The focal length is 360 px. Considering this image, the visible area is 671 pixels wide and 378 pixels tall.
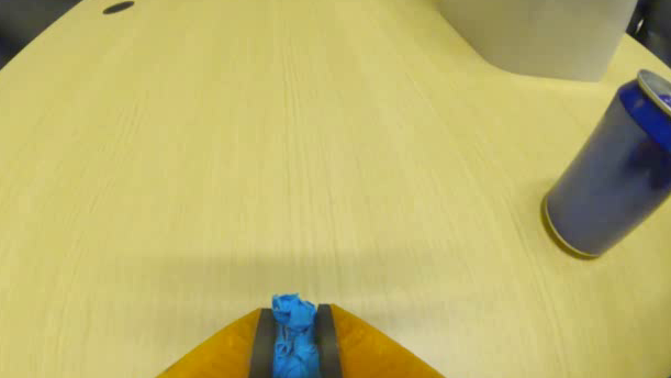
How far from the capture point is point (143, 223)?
18.7cm

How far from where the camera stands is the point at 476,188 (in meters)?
0.223

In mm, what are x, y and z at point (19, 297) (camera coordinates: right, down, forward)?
(-186, 82, 139)

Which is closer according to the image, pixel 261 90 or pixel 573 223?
pixel 573 223

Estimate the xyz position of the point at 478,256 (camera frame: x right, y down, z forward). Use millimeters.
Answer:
(84, 45, 190)

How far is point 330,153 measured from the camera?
0.236 meters

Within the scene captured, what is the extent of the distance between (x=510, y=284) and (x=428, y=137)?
13.2 cm

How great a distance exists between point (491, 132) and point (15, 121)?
448 millimetres

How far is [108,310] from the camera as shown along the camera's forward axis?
0.149m

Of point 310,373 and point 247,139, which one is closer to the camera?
point 310,373

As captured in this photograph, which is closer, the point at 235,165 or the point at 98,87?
the point at 235,165

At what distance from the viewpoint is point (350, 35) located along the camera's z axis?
1.188 feet

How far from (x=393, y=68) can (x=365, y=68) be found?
2.8 centimetres

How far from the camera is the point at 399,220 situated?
0.668 ft

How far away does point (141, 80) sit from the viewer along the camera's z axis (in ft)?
0.936

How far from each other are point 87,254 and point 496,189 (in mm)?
265

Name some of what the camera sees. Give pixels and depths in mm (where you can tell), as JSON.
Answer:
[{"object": "crumpled blue paper", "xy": [292, 358], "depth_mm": 112}, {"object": "blue pop can", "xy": [623, 165]}, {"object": "wooden desk", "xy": [203, 141], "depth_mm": 236}]

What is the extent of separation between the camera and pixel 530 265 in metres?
0.186
